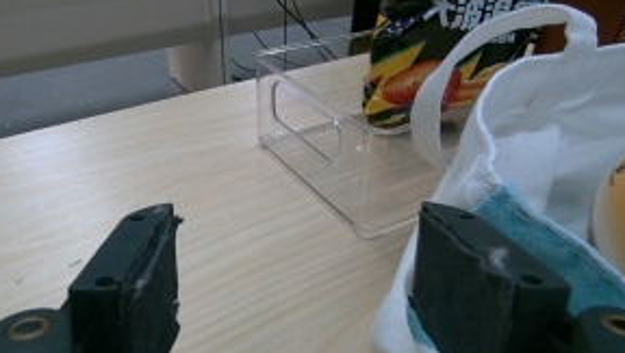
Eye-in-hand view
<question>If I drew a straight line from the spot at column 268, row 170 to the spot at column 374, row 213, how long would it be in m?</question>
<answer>0.100</answer>
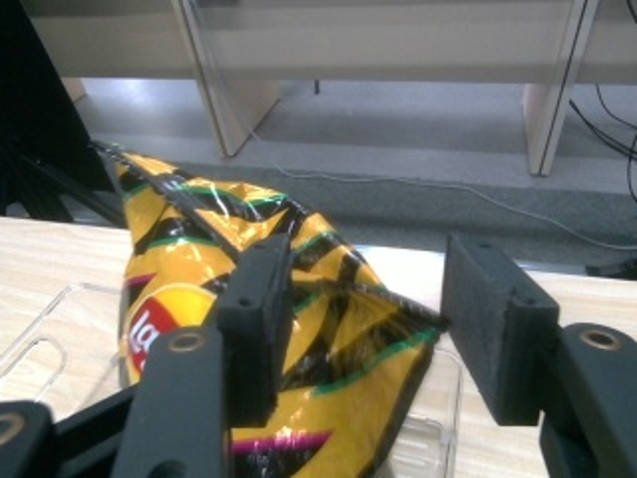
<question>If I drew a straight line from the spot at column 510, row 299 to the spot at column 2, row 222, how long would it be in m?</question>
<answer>0.570</answer>
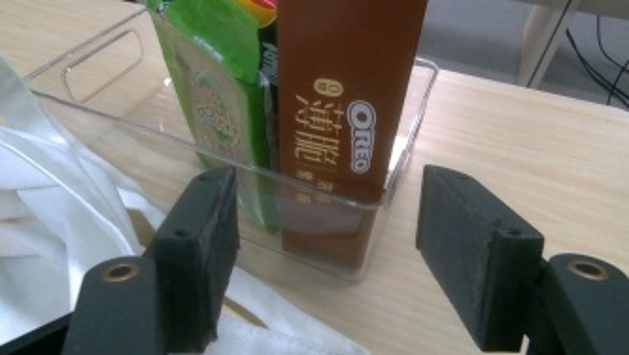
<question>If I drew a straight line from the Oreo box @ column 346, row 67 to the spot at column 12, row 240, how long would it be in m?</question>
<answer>0.231</answer>
